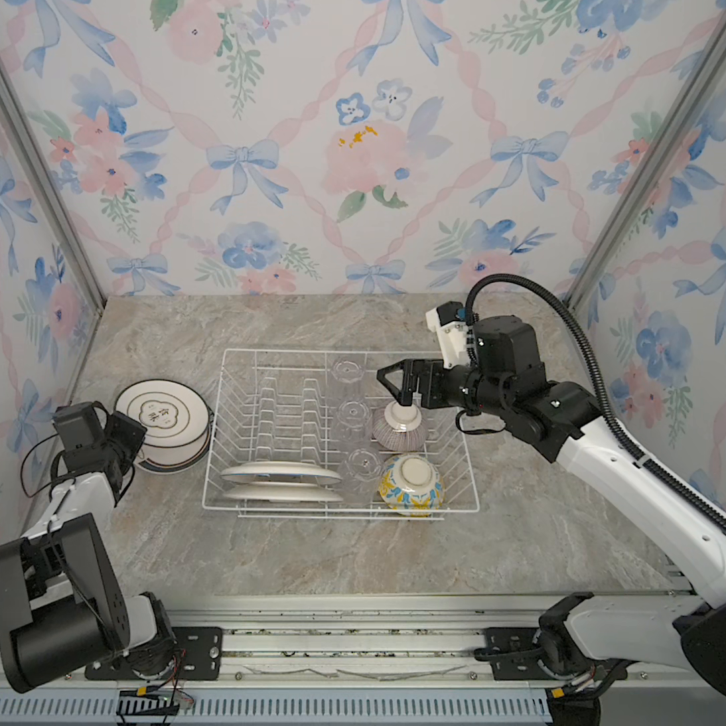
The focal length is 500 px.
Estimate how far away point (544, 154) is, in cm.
96.7
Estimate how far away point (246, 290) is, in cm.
123.4
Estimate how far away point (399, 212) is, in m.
1.070
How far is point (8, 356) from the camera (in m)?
0.896
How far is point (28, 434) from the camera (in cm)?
96.3
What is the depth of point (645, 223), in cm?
100.3
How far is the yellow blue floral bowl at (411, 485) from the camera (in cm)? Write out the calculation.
Endpoints: (411, 454), (411, 516)
Physical size ≈ 10.6 cm
Apparent size = 516 - 454 = 62 px
Depth = focal length × physical size / apparent size = 500 × 10.6 / 62 = 85.5 cm
